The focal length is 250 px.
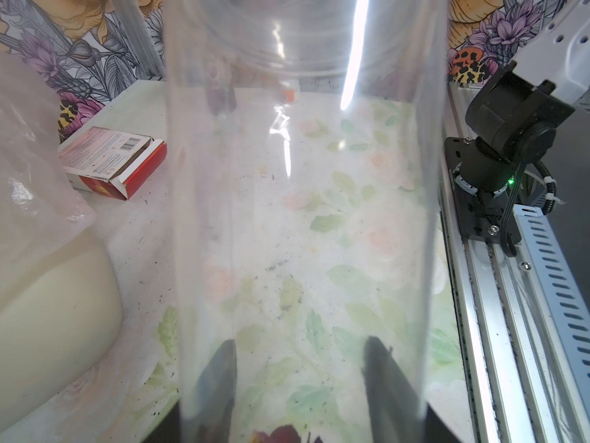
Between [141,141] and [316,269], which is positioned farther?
[141,141]

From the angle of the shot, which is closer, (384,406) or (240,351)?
(384,406)

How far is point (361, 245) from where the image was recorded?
304mm

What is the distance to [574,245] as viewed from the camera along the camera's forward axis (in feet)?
1.022

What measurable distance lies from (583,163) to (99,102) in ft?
3.189

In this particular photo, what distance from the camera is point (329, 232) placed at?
31.8cm

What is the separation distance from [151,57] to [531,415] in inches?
37.88

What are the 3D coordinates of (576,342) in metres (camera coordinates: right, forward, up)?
(0.295, 0.253, -0.118)

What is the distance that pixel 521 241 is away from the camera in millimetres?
319

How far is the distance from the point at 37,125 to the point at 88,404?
24.1 cm

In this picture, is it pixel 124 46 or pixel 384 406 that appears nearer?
pixel 384 406

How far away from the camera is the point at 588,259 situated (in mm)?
299

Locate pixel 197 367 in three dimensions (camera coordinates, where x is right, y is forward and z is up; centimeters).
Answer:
(-9.7, 25.7, -13.7)

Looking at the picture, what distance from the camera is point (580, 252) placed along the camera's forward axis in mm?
305

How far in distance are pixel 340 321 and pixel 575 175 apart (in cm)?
44.1

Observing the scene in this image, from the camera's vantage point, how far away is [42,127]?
0.184 m

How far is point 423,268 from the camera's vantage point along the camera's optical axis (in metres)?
0.303
